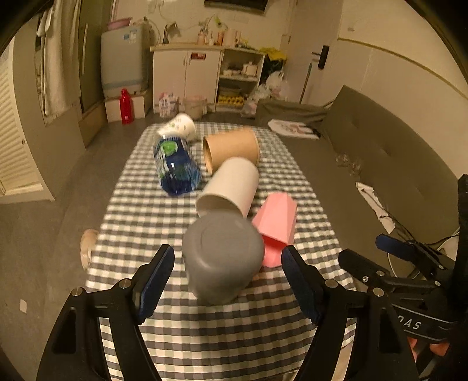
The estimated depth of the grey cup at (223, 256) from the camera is 12.7 centimeters.
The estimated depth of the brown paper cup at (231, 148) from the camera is 29.9 centimeters.
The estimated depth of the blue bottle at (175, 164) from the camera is 25.5 centimeters.
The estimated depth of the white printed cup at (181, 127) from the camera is 36.0 centimeters.
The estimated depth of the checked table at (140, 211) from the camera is 26.1 centimeters.
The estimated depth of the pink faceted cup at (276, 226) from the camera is 20.4 centimeters.
